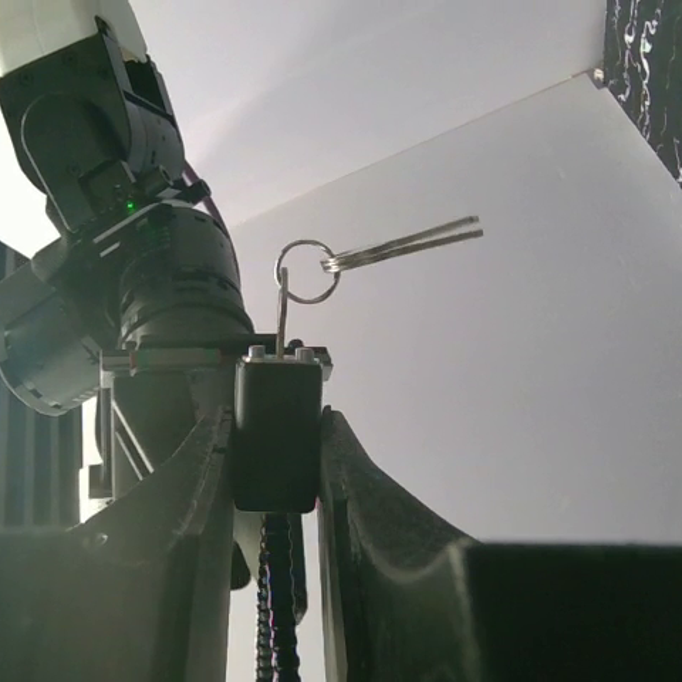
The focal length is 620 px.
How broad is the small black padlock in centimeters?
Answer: 1.7
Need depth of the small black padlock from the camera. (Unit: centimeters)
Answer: 12.7
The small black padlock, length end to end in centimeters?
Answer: 3.2
